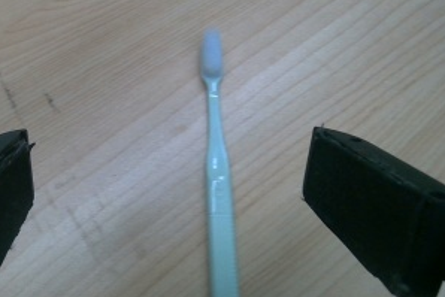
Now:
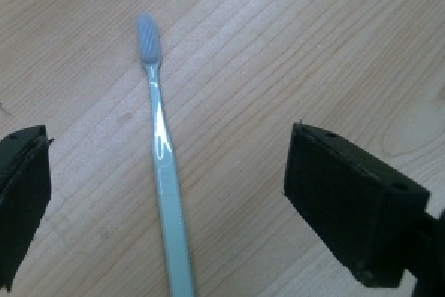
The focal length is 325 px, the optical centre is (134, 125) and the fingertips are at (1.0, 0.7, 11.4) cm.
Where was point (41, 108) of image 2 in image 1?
[92, 109]
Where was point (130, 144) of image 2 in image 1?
[181, 156]
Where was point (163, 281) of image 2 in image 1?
out of view
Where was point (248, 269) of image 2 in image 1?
out of view
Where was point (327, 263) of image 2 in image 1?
out of view
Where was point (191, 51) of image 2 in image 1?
[253, 73]
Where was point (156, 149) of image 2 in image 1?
[210, 164]
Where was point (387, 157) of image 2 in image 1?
out of view
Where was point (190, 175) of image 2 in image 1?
[244, 197]
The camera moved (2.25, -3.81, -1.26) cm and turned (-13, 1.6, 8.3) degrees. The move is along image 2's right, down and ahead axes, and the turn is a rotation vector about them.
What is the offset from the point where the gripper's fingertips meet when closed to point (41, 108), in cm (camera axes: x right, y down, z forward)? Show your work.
In image 1: (92, 109)
Lens distortion: small
Without the rotation = (92, 109) rotated by (13, -1.6, -8.3) degrees = (74, 40)
Disparity in y = 40 - 108 = -68 px
Pixels from centre = 40 - 125 = -85 px
Depth = (focal length · move down - pixels from centre · move ahead) / disparity = (325 · (-3.81) - (-85) · (-1.26)) / (-68) = (-1238.25 - 107.1) / (-68) = -1345.35 / (-68) = 19.8 cm
Right of the camera = (x - centre x) · depth / focal length = (41 - 134) · 19.8 / 325 = -5.7 cm
Down from the camera = (y - centre y) · depth / focal length = (108 - 125) · 19.8 / 325 = -1.0 cm
Offset = (right, down, depth) - fingertips = (-5.7, -1.0, 19.8) - (1.0, 0.7, 11.4) = (-6.7, -1.7, 8.4) cm
Is that point where the fingertips would close? no
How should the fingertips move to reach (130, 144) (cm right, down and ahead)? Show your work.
In image 1: (181, 156)
Lens distortion: small
Without the rotation = (181, 156) rotated by (13, -1.6, -8.3) degrees = (171, 76)
Disparity in y = 76 - 144 = -68 px
Pixels from centre = 76 - 125 = -49 px
Depth = (focal length · move down - pixels from centre · move ahead) / disparity = (325 · (-3.81) - (-49) · (-1.26)) / (-68) = (-1238.25 - 61.74) / (-68) = -1299.99 / (-68) = 19.1 cm
Right of the camera = (x - centre x) · depth / focal length = (130 - 134) · 19.1 / 325 = -0.2 cm
Down from the camera = (y - centre y) · depth / focal length = (144 - 125) · 19.1 / 325 = 1.1 cm
Offset = (right, down, depth) - fingertips = (-0.2, 1.1, 19.1) - (1.0, 0.7, 11.4) = (-1.2, 0.4, 7.7) cm
Is that point where the fingertips would close? no
